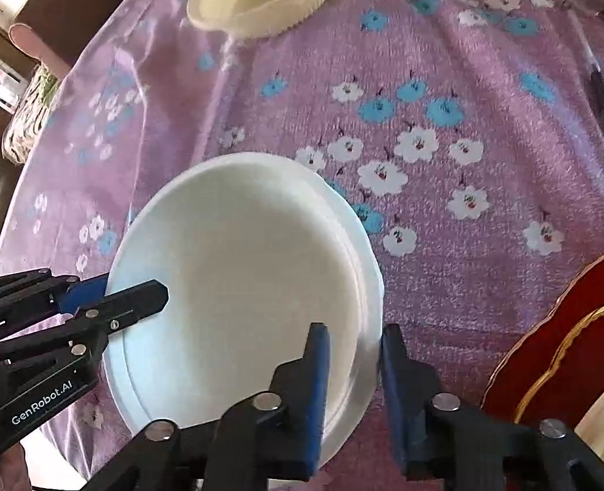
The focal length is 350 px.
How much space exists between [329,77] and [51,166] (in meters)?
0.39

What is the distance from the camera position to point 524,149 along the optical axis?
158mm

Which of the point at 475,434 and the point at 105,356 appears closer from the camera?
the point at 475,434

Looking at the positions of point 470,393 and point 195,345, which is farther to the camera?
point 195,345

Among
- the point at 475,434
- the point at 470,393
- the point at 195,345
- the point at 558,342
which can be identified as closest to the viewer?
the point at 475,434

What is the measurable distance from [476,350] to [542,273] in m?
0.05

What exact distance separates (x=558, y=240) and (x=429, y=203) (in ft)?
0.23

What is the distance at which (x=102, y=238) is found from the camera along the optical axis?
27.8cm

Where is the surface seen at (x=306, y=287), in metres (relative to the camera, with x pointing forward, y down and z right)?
(0.162, 0.019, 0.002)

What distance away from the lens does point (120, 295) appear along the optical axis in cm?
16.4

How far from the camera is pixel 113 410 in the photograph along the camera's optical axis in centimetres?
21.8

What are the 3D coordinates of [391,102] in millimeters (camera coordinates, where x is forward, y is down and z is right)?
(201, -89, 54)

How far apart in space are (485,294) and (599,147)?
0.11m

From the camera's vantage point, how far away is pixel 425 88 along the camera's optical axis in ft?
0.63

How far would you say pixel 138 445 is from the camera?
0.06 metres

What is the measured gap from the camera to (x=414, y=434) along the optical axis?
0.07 m

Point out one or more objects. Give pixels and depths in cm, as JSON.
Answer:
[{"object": "white bowl", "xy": [239, 269], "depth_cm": 18.2}, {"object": "pen", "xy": [602, 97], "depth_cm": 13.9}]

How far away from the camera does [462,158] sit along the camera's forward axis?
0.17 meters
